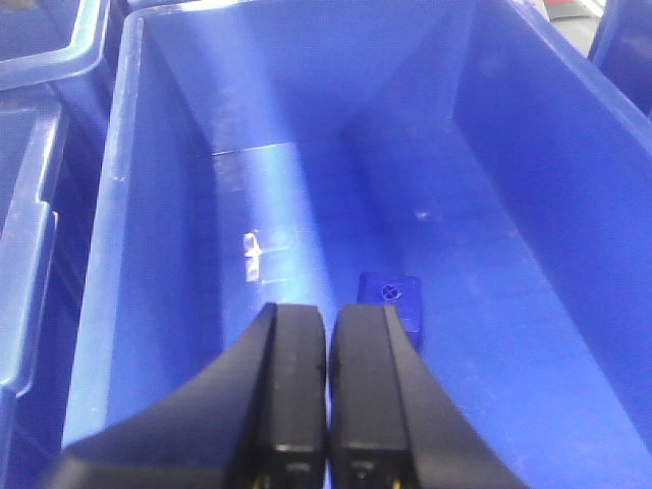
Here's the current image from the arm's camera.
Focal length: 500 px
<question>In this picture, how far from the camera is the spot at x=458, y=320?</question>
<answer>About 417 mm</answer>
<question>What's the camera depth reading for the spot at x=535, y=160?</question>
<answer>About 431 mm</answer>
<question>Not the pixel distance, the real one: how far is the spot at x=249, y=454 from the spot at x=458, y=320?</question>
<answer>About 371 mm</answer>
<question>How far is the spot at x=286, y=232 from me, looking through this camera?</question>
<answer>About 492 mm</answer>
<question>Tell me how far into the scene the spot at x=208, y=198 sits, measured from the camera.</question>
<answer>About 526 mm</answer>
